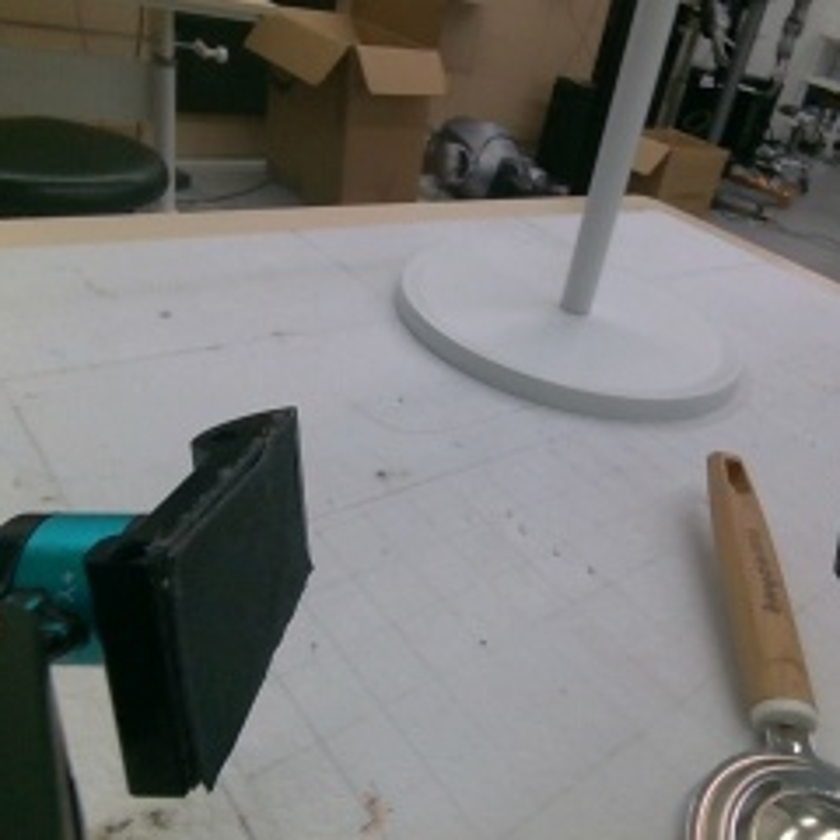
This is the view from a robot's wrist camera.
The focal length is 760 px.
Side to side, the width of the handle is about 2.0 cm.
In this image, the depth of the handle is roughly 24.1 cm.
